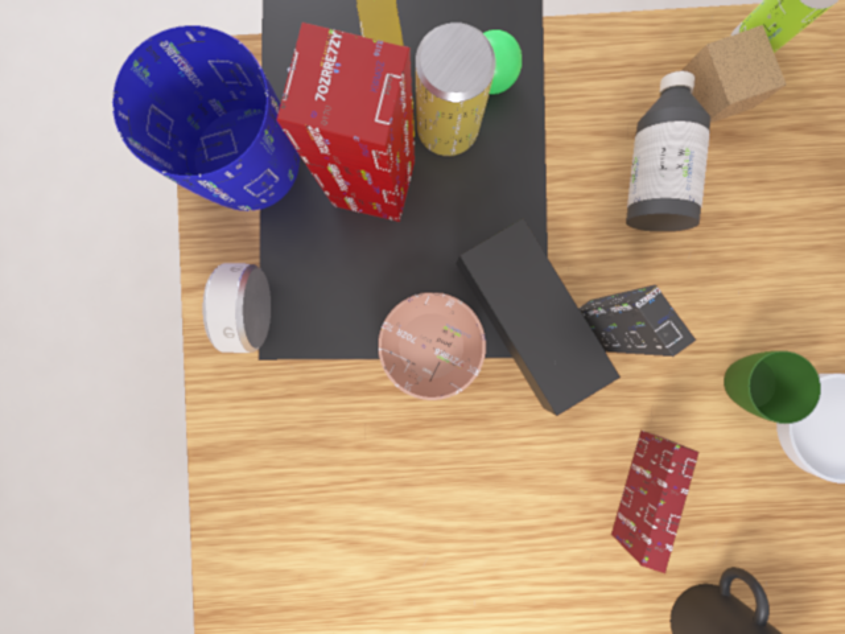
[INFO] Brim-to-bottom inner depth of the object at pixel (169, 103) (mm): 121
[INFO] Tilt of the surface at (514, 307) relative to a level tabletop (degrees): 0
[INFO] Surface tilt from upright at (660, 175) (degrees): 55
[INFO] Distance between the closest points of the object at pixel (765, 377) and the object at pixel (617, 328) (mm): 106
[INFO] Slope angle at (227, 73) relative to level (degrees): 87
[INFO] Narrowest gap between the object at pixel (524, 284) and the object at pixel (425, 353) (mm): 15
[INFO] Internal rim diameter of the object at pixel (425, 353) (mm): 99
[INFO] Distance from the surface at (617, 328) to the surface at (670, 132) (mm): 194
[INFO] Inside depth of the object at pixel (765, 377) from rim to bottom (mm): 45
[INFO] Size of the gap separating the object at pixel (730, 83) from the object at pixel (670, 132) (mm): 16
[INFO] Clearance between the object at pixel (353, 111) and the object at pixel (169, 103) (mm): 39
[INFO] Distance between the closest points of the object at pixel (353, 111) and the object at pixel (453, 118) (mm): 19
